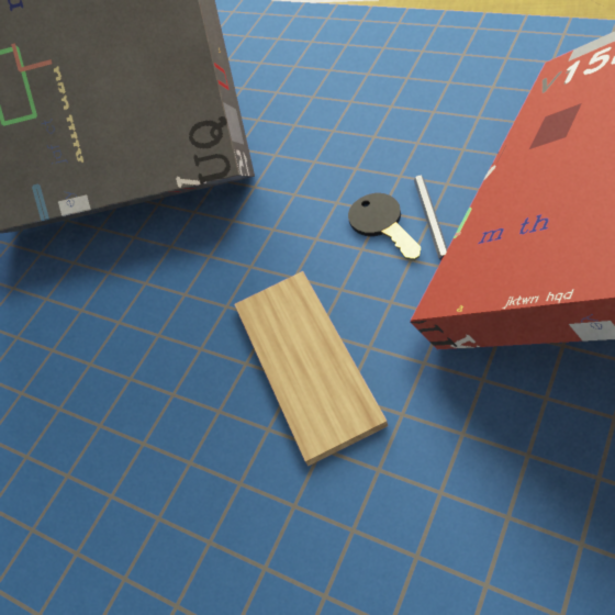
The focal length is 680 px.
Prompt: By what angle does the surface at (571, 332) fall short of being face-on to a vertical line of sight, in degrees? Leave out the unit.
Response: 90

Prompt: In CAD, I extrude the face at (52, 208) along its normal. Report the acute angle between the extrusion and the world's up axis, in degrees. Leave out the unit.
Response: 46

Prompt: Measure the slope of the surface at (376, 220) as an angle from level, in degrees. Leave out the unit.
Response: 0

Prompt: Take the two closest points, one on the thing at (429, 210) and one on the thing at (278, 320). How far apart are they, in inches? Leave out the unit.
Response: 2

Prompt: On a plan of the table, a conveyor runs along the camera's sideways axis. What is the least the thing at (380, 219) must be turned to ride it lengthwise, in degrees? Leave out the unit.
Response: 51

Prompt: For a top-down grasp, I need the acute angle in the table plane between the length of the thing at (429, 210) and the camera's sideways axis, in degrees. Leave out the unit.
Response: 83

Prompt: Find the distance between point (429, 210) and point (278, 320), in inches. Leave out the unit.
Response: 3

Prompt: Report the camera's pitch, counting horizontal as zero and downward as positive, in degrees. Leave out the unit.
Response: 52

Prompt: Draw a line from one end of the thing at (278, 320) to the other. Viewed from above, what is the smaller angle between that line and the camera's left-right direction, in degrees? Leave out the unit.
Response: 67

